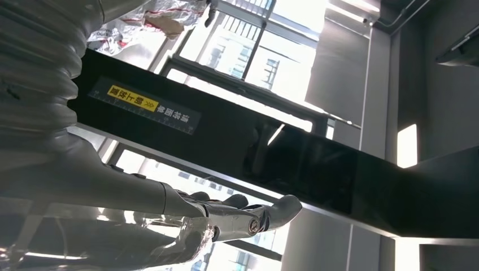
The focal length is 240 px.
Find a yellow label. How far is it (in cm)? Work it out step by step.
Pixel: (117, 91)
Opposite edges: (109, 89), (156, 107)
Size in the image = sqrt((156 - 109)^2 + (107 - 89)^2) = 50 px
Real size: about 8.7 cm
Distance from the camera = focal length * real size / size in the image = 240 * 8.7 / 50 = 41.8 cm
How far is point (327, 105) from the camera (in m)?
3.267
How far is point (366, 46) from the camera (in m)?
3.751
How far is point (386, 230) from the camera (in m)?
0.464
